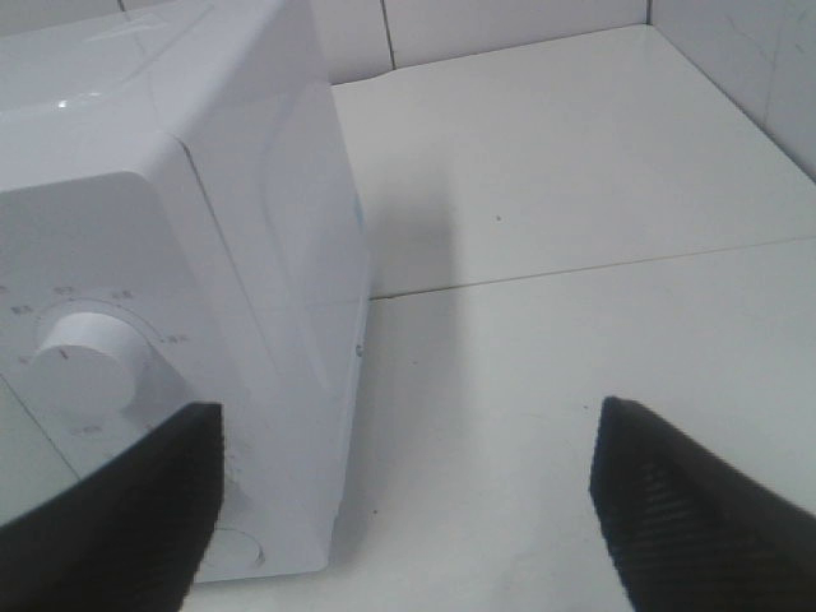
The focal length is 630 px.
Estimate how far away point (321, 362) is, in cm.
36.2
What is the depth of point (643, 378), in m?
0.42
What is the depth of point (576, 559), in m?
0.33
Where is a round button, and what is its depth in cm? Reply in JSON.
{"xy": [92, 360], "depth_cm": 22.3}
